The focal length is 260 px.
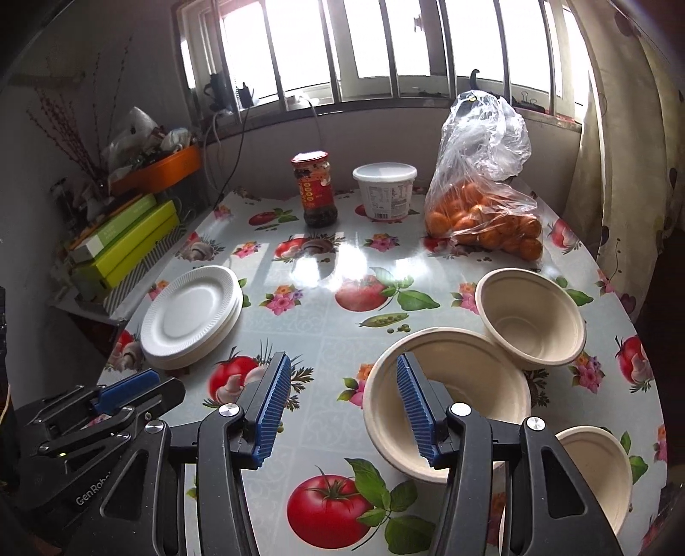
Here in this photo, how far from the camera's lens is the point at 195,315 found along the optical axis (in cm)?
33.0

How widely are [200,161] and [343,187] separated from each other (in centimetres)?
43.8

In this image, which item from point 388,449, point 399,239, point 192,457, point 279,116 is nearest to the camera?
point 192,457

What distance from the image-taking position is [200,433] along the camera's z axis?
0.063 meters

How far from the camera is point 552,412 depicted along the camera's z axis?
6.76 inches

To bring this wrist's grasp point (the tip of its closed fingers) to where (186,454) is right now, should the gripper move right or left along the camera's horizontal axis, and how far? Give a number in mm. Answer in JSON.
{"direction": "left", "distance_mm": 51}

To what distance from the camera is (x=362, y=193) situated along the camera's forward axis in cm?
46.5

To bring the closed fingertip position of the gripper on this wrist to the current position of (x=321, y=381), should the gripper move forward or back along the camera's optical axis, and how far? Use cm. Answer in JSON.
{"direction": "forward", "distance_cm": 12.1}

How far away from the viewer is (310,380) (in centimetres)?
25.3

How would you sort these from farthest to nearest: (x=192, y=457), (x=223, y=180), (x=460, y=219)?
(x=223, y=180) > (x=460, y=219) > (x=192, y=457)

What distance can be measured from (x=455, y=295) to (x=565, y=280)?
0.646 feet

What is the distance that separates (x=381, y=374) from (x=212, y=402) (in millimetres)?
185

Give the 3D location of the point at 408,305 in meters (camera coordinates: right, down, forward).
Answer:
(0.080, 0.018, 0.310)

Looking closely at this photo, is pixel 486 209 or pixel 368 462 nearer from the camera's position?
pixel 368 462

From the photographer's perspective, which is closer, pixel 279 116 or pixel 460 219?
pixel 460 219

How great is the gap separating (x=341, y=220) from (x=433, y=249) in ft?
0.652

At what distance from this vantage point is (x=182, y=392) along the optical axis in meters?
0.142

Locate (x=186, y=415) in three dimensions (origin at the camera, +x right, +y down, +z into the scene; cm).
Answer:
(-17.3, 13.8, 23.1)

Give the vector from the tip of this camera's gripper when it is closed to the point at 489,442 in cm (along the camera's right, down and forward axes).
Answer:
(4.2, 0.7, -7.1)

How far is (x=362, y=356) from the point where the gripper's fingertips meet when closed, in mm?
142

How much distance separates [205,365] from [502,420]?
0.317m

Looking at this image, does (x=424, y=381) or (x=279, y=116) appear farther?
(x=279, y=116)

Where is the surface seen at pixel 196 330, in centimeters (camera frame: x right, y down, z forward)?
(-19.3, 5.2, 30.8)

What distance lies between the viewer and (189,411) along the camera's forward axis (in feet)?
0.770

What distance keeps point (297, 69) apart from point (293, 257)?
0.536 m

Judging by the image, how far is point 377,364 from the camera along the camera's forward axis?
20.3 cm

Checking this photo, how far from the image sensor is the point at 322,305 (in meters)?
0.330
